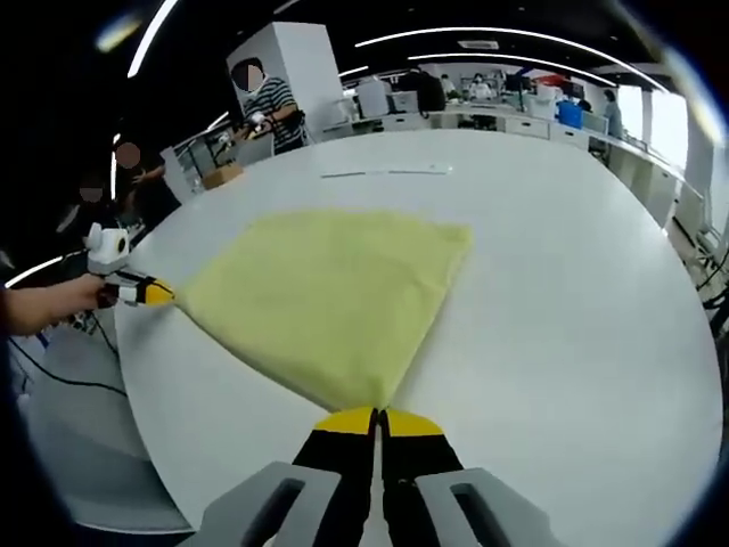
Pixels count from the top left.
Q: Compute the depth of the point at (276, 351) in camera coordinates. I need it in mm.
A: 167 mm.
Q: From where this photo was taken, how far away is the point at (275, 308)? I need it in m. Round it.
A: 0.20 m.
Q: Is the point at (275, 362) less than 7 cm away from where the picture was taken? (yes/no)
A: No.
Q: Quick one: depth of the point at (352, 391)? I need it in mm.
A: 133 mm.
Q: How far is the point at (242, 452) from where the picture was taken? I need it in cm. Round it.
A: 12 cm.
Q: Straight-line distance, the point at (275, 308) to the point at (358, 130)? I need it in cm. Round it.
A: 307 cm.
